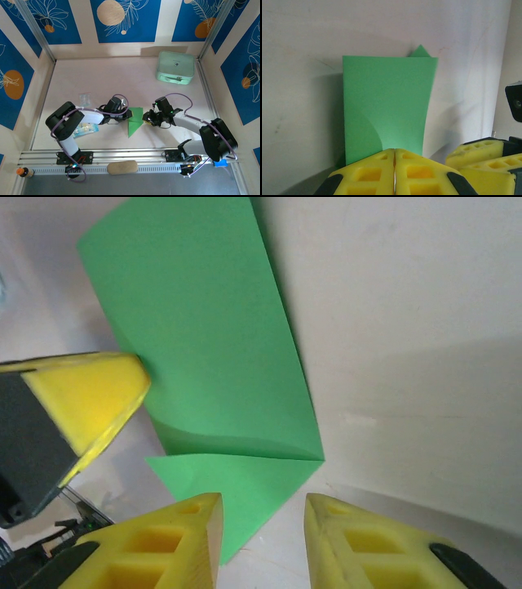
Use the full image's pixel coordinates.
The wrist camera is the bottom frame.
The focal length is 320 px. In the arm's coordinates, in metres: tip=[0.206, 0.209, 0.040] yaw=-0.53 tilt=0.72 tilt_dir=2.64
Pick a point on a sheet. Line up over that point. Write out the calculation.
Sheet: pixel (204, 344)
Going straight down, the gripper lands at: (319, 459)
Gap right in the image ≈ -0.049 m
Gap up in the image ≈ 0.034 m
Image right, in the arm's axes = (cos(yaw), sin(yaw)) = (cos(-0.53), sin(-0.53)) = (0.863, -0.506)
Image up, in the arm's axes = (-sin(yaw), cos(yaw)) = (0.506, 0.863)
Move = gap right × image right + gap up × image up = -0.049 × (0.863, -0.506) + 0.034 × (0.506, 0.863) = (-0.025, 0.054) m
Target = tip + move = (0.206, 0.209) + (-0.025, 0.054) = (0.181, 0.263) m
Distance to move = √((-0.025)² + 0.054²) = 0.060 m
Lined up to begin with (within 0.02 m)? 0.060 ≥ 0.02, so no
